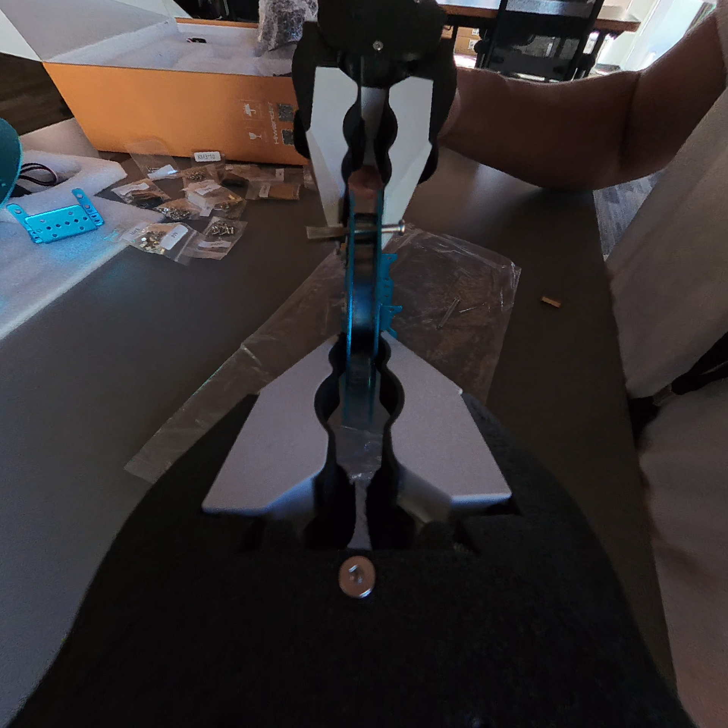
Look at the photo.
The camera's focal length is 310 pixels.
Depth check: is the dark table near x=118, y=354 in front of the blue bracket near x=59, y=224 from the camera's point of view? (yes/no) -> Yes
Depth check: is point x=274, y=19 in front of point x=628, y=566 from the camera's point of view? (yes/no) -> No
Depth check: is the orange box near x=177, y=114 in front of point x=612, y=512 from the camera's point of view? (yes/no) -> No
Depth check: is point x=53, y=141 in front of point x=128, y=464 from the camera's point of view? (yes/no) -> No
Depth check: is point x=185, y=44 in front of point x=560, y=46 from the camera's point of view? (yes/no) -> Yes
distance point x=612, y=512 and the orange box near x=177, y=114 -> About 21.9 in
